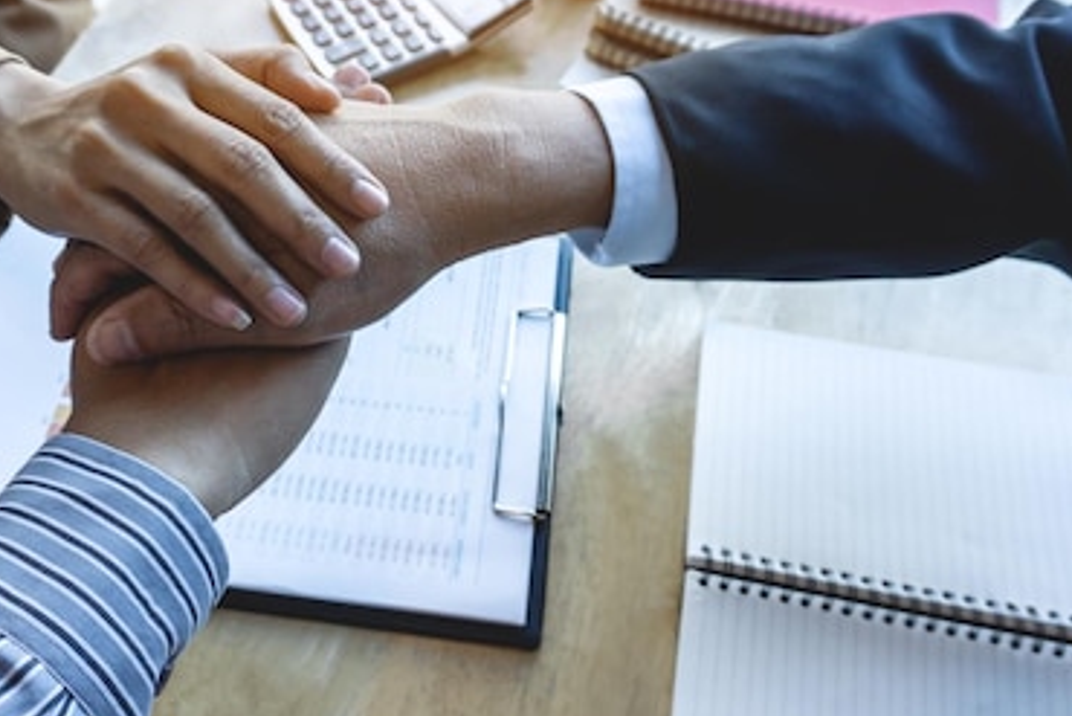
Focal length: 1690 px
(1) depth from camera for the clipboard located at (352,485)
(Unit: centimetres) Number only.
Solution: 69.9
(2) Quick one: the blank notebook page located at (925,476) nearer the lens than the calculator located at (401,1)?
Solution: Yes.
(3) depth of the clipboard clip located at (528,413)
(Unit: centimetres) Number only.
Solution: 72.1
(4) Estimate depth: the spot at (624,662). (Unit: centimetres) Number only.
Solution: 65.4
(5) farther from camera: the spot at (160,575) or the spot at (578,186)?
Solution: spot at (578,186)
(6) Tell me the distance from the viewpoint to the spot at (859,201). (Unit: centimetres) Number only.
Solution: 69.9
(7) Find the real distance, not the image one, between the spot at (624,662) and the clipboard clip located at (528,413). (Unit: centimetres) Number only.
Solution: 11.7
